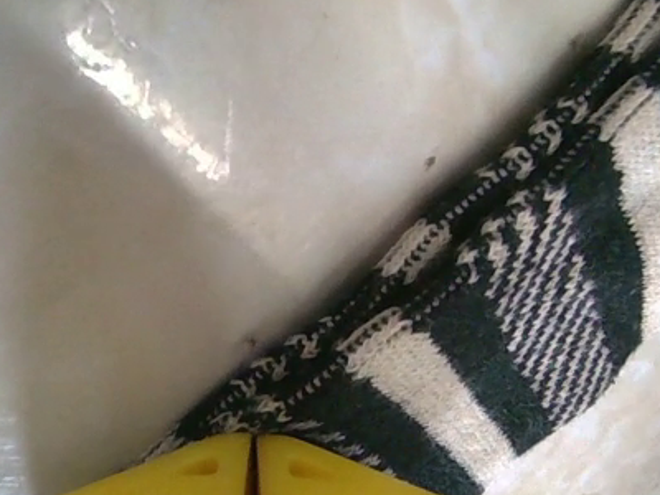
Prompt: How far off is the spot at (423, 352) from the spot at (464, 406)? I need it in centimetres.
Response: 2.0 cm.

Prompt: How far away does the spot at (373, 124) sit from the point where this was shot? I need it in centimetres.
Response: 8.3 cm.

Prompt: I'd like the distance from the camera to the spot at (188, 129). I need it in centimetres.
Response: 6.7 cm.

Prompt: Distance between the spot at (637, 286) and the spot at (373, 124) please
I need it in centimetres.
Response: 6.4 cm.

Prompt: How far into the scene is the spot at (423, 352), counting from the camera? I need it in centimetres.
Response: 9.6 cm.

